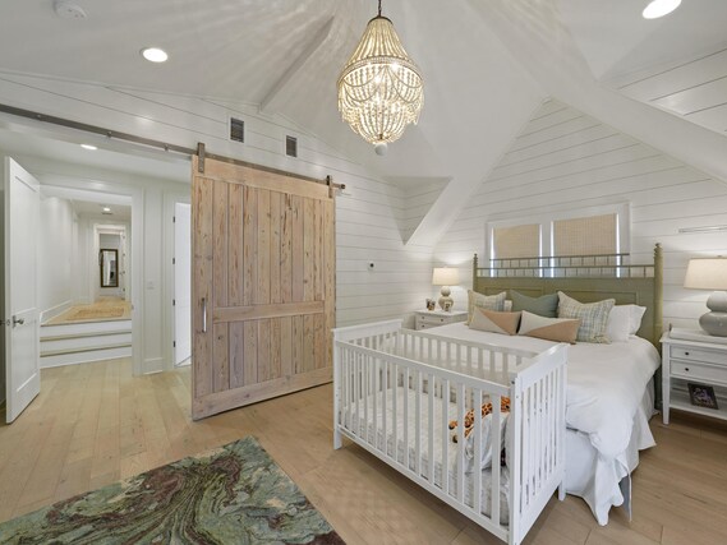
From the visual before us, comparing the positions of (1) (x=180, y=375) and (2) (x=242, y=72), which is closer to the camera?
(2) (x=242, y=72)

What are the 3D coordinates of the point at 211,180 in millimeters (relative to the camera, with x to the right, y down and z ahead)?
(-1324, -805, 2774)

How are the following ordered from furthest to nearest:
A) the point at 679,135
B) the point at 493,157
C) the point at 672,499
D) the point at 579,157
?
the point at 493,157, the point at 579,157, the point at 679,135, the point at 672,499

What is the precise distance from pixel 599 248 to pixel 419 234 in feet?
6.71

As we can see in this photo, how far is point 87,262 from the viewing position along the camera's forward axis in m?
6.95

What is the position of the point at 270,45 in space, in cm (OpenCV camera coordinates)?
(-66, -162, 226)

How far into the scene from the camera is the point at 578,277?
3.23 m

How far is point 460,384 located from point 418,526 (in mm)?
760

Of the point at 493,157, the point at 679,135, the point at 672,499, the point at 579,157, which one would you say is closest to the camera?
the point at 672,499

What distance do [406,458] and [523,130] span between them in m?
3.63

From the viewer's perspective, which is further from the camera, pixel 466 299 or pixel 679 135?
pixel 466 299

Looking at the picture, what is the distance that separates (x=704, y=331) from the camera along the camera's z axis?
97.5 inches

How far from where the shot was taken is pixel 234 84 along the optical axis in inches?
105

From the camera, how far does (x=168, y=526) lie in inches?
62.7

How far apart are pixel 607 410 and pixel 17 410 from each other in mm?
4322

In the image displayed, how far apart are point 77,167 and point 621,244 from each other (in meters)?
5.92

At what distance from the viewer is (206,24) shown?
191 cm

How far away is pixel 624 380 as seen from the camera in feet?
6.15

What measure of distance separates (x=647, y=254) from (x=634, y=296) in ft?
1.36

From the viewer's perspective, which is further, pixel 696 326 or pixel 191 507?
pixel 696 326

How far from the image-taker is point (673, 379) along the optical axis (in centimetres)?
273

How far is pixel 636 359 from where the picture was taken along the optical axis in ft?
7.42

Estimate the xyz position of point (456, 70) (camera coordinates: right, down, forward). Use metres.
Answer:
(0.77, -1.67, 2.60)
